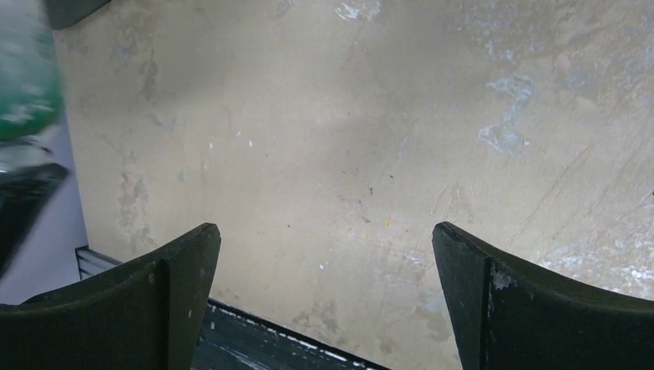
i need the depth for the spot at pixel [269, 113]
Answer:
0.402 m.
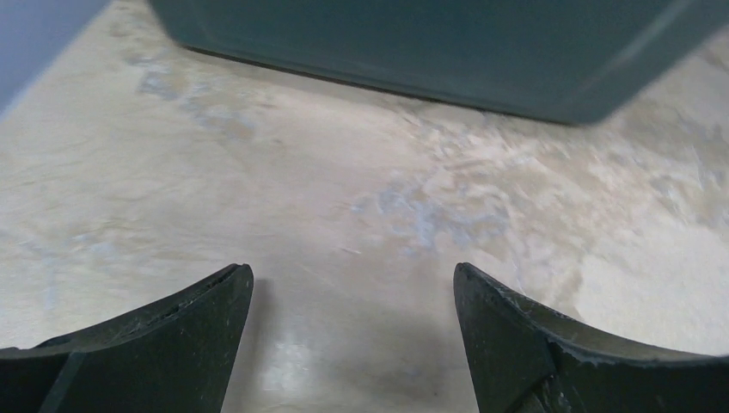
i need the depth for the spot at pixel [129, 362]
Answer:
0.073 m.
